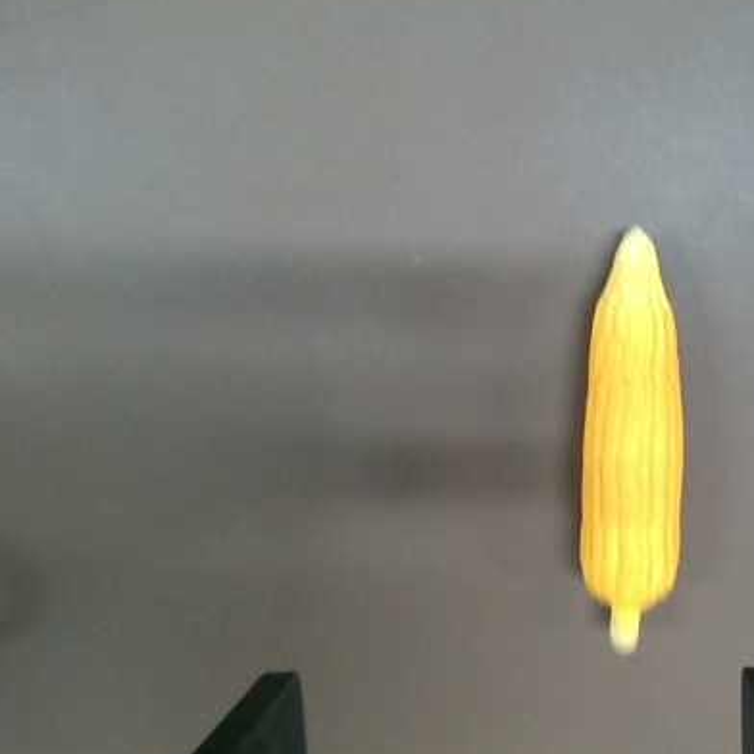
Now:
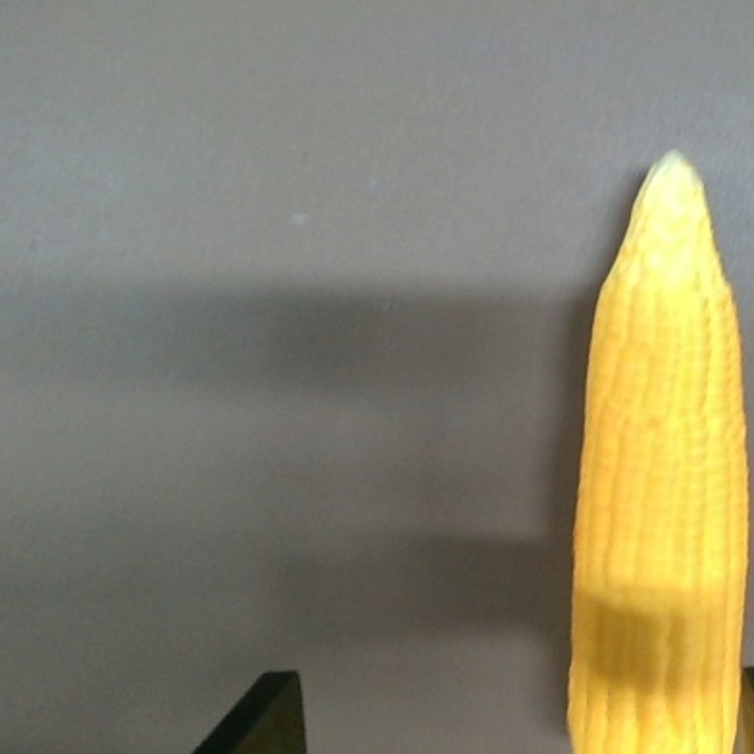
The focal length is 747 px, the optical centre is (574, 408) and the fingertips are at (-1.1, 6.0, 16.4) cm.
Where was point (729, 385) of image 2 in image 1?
[669, 363]
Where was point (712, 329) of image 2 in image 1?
[659, 331]
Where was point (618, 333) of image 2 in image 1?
[605, 333]
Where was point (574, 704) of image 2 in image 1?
[583, 543]
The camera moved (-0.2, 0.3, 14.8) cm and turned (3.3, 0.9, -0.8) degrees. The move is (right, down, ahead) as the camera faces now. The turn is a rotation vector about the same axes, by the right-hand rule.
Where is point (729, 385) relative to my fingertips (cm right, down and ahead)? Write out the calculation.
Same point in image 1: (669, 363)
Lens distortion: small
Corrected for the turn = (669, 363) rotated by (-3.3, -0.9, 0.8) degrees = (657, 407)
Shift in x = 657 - 729 = -72 px
Pixels from centre = 657 - 574 = 83 px
Depth = (focal length * move right - pixels from centre * move ahead) / shift = (747 * (-0.2) - 83 * 14.8) / (-72) = (-149.4 - 1228.4) / (-72) = -1377.8 / (-72) = 19.1 cm
Right of the camera = (x - centre x) * depth / focal length = (729 - 574) * 19.1 / 747 = 4.0 cm
Down from the camera = (y - centre y) * depth / focal length = (385 - 408) * 19.1 / 747 = -0.6 cm
Offset = (right, down, depth) - fingertips = (4.0, -0.6, 19.1) - (-1.1, 6.0, 16.4) = (5.1, -6.6, 2.7) cm
Between the fingers? no
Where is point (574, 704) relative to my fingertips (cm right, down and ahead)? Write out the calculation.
Same point in image 1: (583, 543)
Lens distortion: small
Corrected for the turn = (583, 543) rotated by (-3.3, -0.9, 0.8) degrees = (569, 588)
Shift in y = 588 - 704 = -116 px
Pixels from centre = 588 - 408 = 180 px
Depth = (focal length * move down - pixels from centre * move ahead) / shift = (747 * 0.3 - 180 * 14.8) / (-116) = (224.1 - 2664) / (-116) = -2439.9 / (-116) = 21.0 cm
Right of the camera = (x - centre x) * depth / focal length = (574 - 574) * 21.0 / 747 = 0.0 cm
Down from the camera = (y - centre y) * depth / focal length = (704 - 408) * 21.0 / 747 = 8.3 cm
Offset = (right, down, depth) - fingertips = (0.0, 8.3, 21.0) - (-1.1, 6.0, 16.4) = (1.1, 2.3, 4.6) cm
Between the fingers? no
